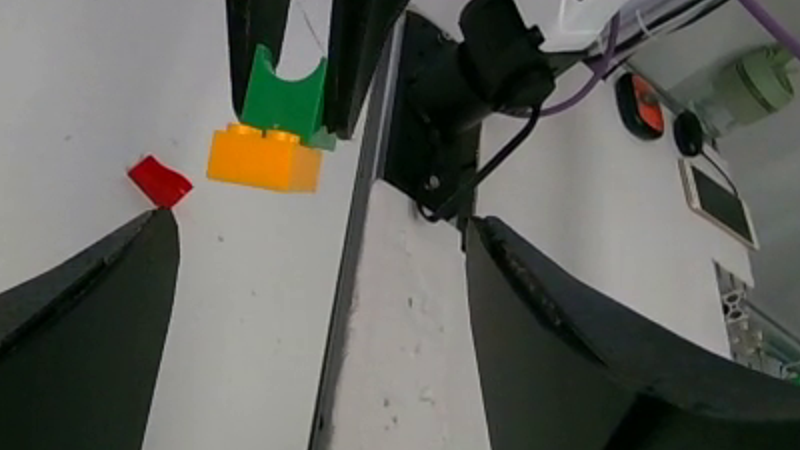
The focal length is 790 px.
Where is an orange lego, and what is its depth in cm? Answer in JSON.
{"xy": [253, 159], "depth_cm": 14.8}
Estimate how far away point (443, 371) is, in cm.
53.9
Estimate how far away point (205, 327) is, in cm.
43.8
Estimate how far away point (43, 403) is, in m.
0.089
